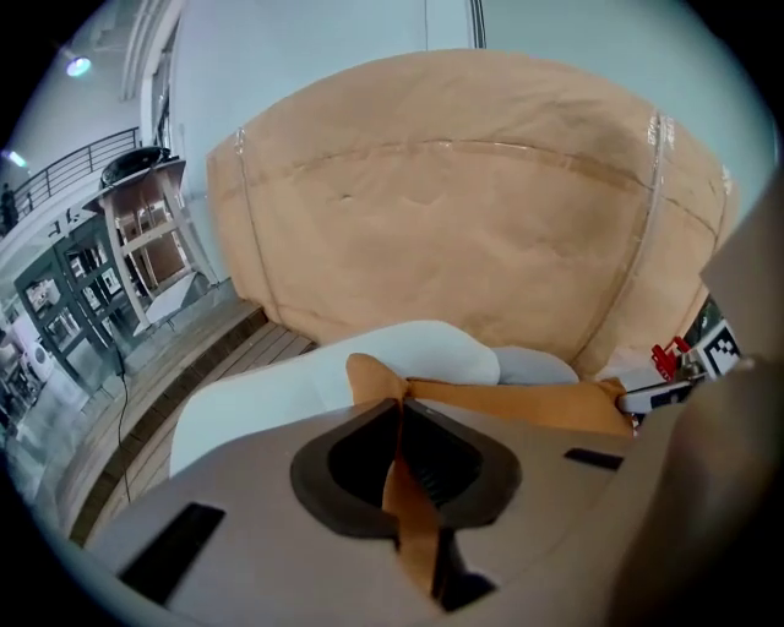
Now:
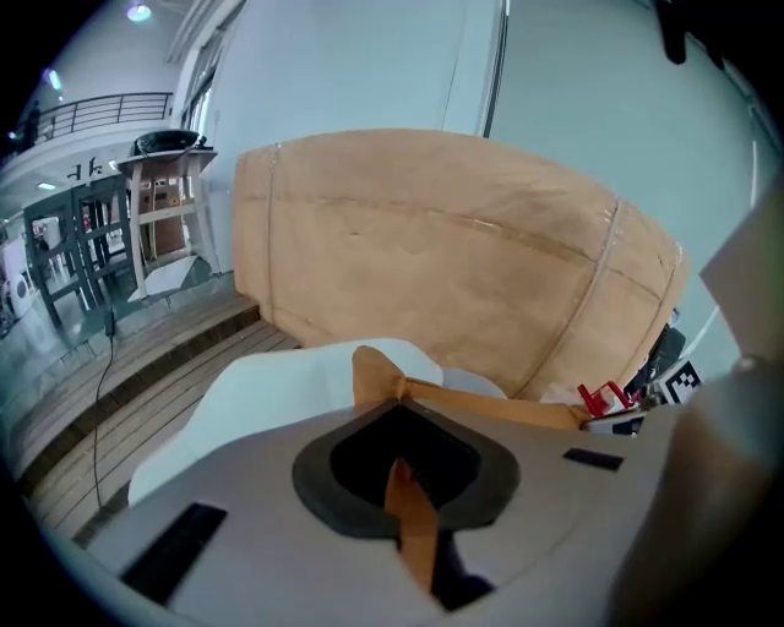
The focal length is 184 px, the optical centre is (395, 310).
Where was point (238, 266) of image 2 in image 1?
[233, 270]
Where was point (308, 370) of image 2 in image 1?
[293, 395]
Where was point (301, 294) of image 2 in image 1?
[302, 285]
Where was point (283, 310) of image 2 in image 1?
[288, 306]
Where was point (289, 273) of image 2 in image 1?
[284, 264]
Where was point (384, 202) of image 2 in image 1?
[373, 147]
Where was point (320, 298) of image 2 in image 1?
[323, 284]
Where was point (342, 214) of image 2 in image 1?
[325, 178]
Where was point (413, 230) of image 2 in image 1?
[418, 173]
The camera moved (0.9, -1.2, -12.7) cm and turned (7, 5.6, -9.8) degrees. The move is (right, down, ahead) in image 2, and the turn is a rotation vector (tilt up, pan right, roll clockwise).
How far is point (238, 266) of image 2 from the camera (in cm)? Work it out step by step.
Match in image 1: (233, 270)
Lens distortion: too large to triangulate
Estimated depth ≈ 86.2 cm
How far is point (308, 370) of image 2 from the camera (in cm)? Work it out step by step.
Match in image 1: (293, 395)
Lens distortion: too large to triangulate
Estimated depth ≈ 25.9 cm
